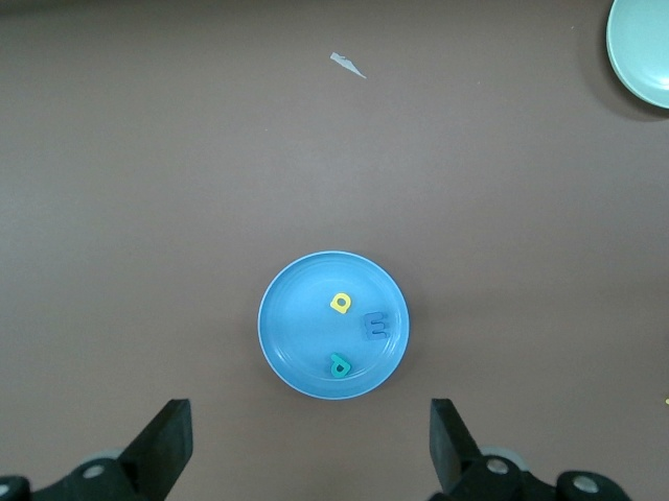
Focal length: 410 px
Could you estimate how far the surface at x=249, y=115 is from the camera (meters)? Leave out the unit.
0.538

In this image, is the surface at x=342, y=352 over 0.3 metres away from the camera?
Yes

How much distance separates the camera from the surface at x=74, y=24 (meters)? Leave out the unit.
0.536

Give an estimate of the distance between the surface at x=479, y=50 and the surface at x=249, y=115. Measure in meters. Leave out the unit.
0.313

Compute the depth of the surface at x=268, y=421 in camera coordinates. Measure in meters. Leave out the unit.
0.564

